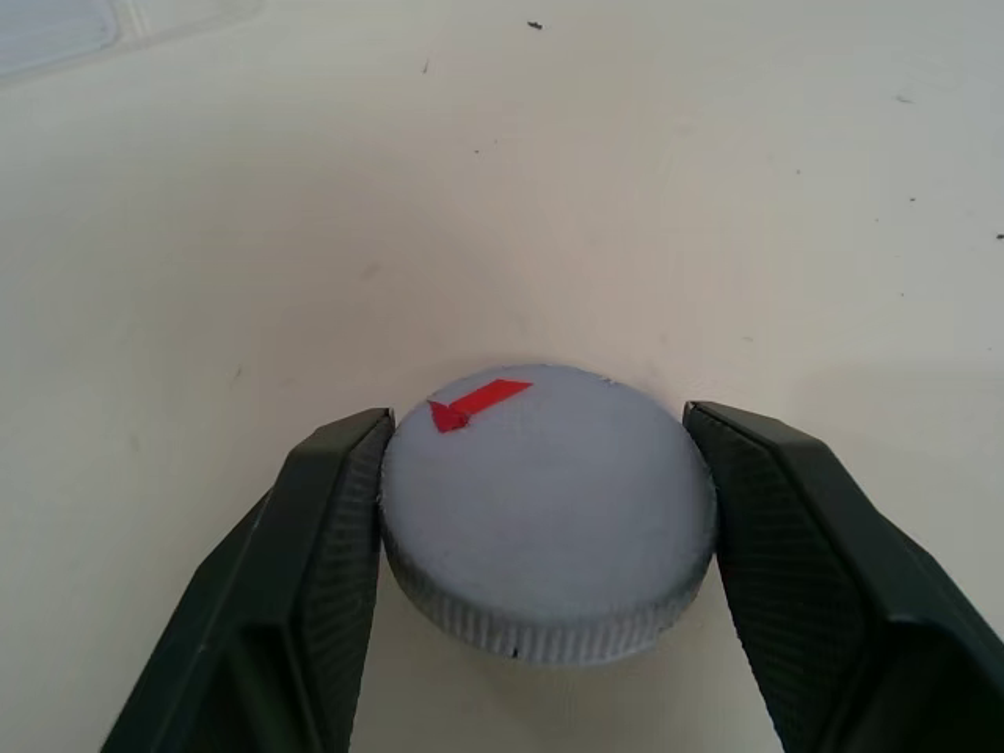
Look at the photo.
Operator: How far is the round grey lid from where the picture was taken? Reply in plain English.
Robot: Roughly 8.2 cm from the viewpoint.
Operator: width check, the round grey lid vs 2 cm: is it wider
Robot: Yes.
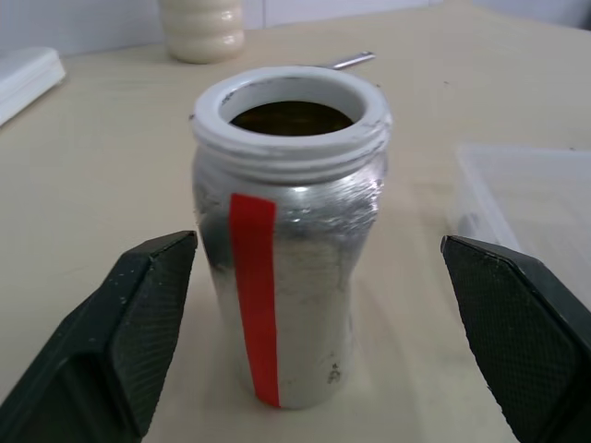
Operator: How far is the jar from where the picture was taken? Reply in plain English.
Robot: Roughly 7.8 cm from the viewpoint.
Operator: width check, the jar vs 3 cm: is it wider
Robot: Yes.
